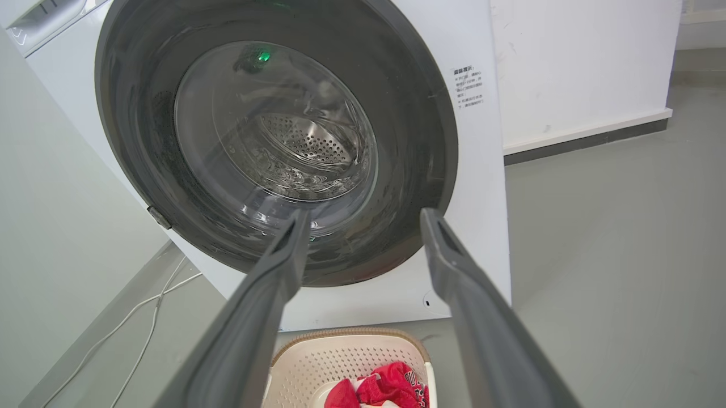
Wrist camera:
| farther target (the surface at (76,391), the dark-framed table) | Not visible. |
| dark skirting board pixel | (583,141) |
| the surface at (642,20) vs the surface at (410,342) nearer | The surface at (410,342). |
